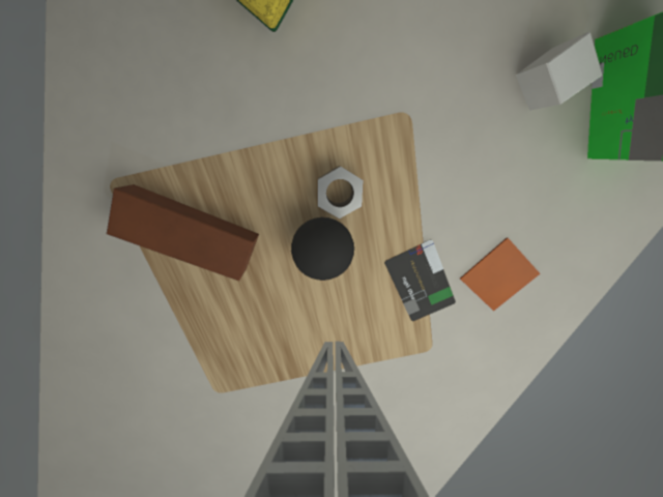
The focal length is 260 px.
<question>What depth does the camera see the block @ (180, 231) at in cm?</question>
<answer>approximately 22cm</answer>
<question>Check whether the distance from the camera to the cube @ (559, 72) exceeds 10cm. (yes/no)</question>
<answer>yes</answer>
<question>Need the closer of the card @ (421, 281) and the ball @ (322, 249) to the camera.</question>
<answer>the ball</answer>
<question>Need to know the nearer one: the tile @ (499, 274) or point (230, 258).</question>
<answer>point (230, 258)</answer>
